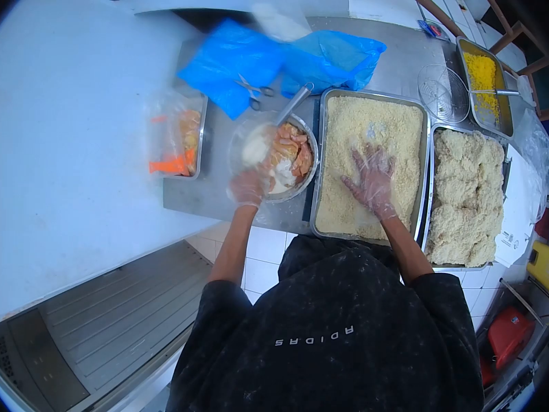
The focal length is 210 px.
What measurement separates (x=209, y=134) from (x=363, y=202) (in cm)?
52.0

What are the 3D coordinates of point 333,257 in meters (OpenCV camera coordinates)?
(0.108, 0.093, 0.363)

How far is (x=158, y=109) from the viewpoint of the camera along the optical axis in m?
0.573

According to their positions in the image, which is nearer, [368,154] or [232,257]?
[232,257]

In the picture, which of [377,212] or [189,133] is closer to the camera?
[377,212]

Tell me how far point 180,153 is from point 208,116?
165 mm

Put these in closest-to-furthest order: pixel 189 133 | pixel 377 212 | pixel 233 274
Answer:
pixel 233 274
pixel 377 212
pixel 189 133

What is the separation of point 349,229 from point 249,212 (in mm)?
270

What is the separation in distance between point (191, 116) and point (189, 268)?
1.232m

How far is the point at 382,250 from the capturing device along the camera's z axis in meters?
0.435

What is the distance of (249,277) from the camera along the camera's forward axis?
5.292 ft

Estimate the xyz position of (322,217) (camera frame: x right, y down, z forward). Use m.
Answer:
(0.128, 0.031, 0.548)

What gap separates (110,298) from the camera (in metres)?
0.852

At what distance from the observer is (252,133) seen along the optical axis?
0.548 meters

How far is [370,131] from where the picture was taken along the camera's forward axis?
48.7 cm

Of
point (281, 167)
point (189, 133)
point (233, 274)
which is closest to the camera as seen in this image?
point (233, 274)

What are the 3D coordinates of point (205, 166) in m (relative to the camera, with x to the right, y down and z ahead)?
(-0.231, -0.135, 0.673)

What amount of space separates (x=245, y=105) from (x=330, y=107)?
0.837 ft

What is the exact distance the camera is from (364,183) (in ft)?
1.498

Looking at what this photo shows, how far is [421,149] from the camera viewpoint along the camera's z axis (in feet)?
1.413

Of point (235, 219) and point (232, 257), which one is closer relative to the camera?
point (232, 257)

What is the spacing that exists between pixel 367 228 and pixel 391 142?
233 mm

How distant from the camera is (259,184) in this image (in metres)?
0.505
